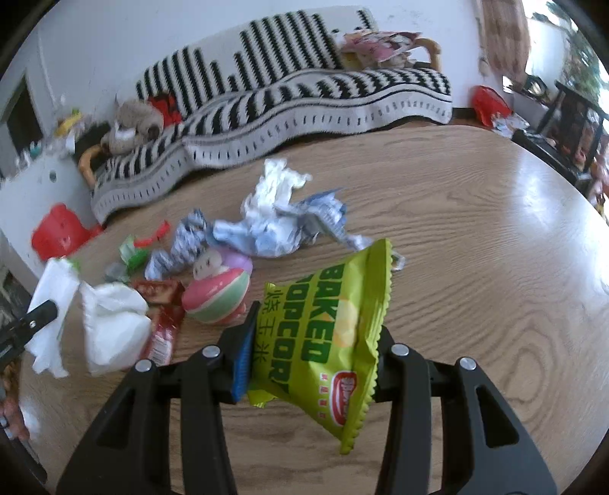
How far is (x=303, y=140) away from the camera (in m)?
0.75

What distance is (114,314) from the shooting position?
0.385 ft

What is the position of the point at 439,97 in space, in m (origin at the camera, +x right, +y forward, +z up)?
(0.536, 0.673, 0.608)

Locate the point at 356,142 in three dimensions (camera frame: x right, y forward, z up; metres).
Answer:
(0.081, 0.338, 0.170)

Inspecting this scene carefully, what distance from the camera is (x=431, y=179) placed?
23.8cm

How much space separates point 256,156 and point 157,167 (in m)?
0.39

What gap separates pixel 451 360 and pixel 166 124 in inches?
50.21

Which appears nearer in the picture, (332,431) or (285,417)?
(332,431)

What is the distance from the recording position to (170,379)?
2.58 inches

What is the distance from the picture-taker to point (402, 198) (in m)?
0.23

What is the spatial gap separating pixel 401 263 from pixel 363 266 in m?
0.09

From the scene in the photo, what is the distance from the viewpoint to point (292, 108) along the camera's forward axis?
2.235 ft

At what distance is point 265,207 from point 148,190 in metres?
0.83

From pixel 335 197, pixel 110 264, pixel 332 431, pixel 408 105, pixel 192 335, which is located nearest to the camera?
pixel 332 431

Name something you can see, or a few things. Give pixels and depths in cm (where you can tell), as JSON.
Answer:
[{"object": "red packet", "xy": [164, 331], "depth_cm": 15.7}, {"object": "white carton", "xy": [110, 326]}, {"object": "pink-green round toy", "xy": [219, 294], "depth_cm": 14.3}, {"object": "green-red scrap", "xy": [137, 249], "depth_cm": 24.3}, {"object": "open green popcorn bag", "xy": [331, 326], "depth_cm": 8.0}]

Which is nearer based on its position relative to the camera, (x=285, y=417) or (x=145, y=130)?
(x=285, y=417)

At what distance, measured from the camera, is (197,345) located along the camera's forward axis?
162mm

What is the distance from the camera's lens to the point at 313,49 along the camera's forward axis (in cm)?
91.6
